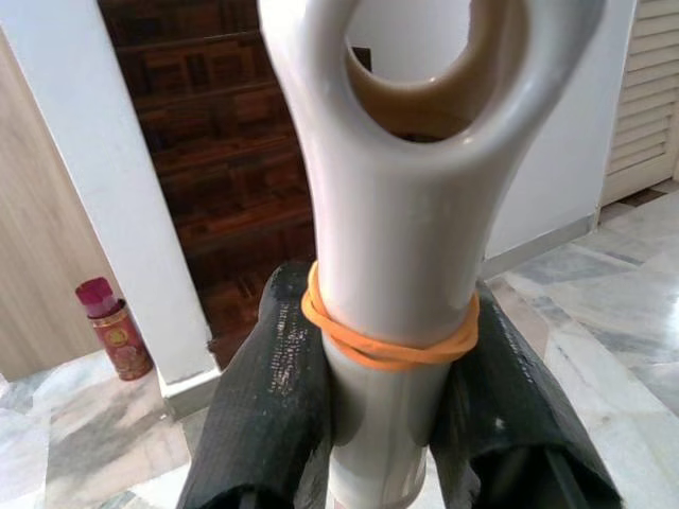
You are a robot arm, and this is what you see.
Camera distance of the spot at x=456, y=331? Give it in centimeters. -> 6.1
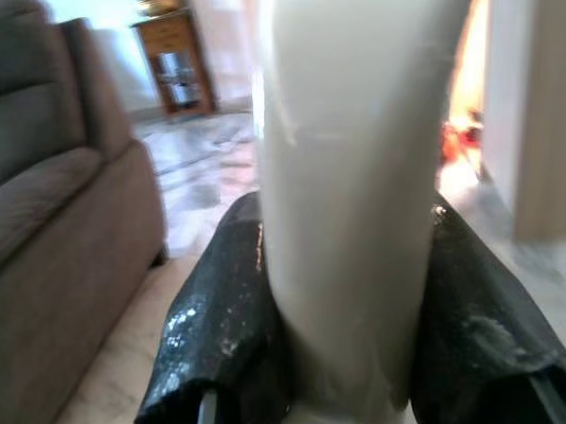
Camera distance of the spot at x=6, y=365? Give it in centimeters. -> 81.8
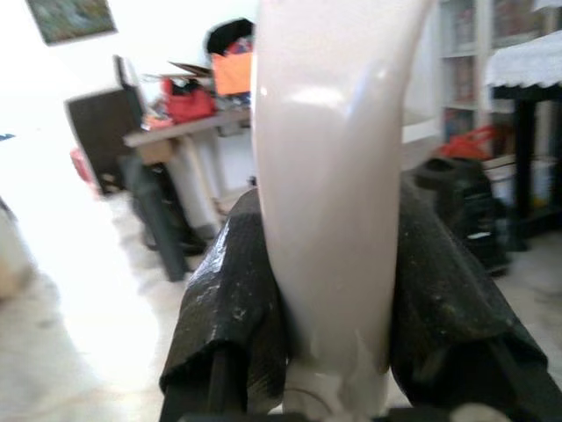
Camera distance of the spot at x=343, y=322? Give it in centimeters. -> 5.9
